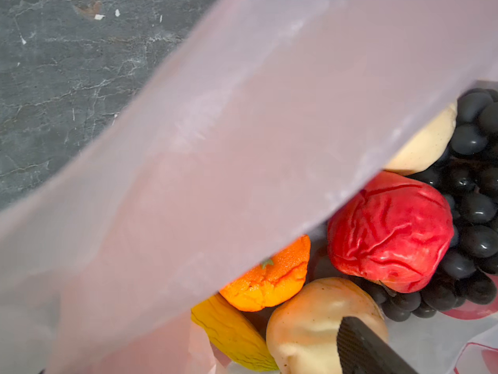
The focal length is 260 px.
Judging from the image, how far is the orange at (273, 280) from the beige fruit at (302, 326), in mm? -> Around 29 millimeters, point to point.
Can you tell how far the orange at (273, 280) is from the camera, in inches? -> About 6 inches.
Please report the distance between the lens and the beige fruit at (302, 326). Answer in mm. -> Roughly 150 millimeters from the viewpoint.
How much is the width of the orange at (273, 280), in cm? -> 3 centimeters
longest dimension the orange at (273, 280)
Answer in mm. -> Maybe 51 millimeters.
